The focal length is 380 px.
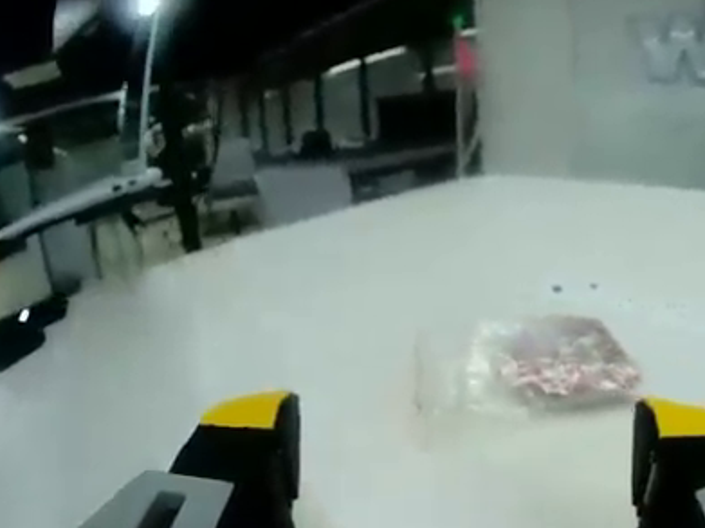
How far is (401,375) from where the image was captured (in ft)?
0.767

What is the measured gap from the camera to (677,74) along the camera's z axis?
4.885ft

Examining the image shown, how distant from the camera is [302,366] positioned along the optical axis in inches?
10.21

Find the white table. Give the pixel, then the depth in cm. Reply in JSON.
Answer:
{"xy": [397, 283], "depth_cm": 36.9}

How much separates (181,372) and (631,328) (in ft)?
1.106

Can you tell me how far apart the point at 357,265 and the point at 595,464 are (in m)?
0.329

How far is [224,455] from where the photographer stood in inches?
3.09

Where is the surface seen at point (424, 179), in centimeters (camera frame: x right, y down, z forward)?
(47.4, -56.5, 246.5)

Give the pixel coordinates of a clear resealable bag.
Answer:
(516,364)

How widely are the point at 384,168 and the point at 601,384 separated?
2.191m

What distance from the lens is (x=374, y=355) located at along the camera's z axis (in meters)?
0.261

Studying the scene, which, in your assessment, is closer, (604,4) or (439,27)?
(604,4)

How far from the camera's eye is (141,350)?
0.987ft

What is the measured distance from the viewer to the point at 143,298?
0.416 m

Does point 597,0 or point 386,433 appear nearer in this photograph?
point 386,433

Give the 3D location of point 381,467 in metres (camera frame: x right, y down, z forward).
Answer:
(0.008, 0.099, 0.167)

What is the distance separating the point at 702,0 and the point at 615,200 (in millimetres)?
2253

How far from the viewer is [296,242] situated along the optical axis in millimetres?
558

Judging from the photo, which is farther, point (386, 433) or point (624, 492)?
point (386, 433)
